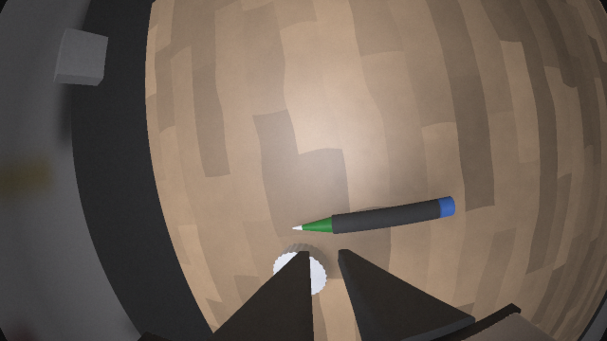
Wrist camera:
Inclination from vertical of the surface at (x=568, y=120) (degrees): 90
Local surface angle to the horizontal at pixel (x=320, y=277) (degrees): 1
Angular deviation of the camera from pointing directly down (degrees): 17
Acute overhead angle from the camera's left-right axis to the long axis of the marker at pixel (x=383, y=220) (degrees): 11
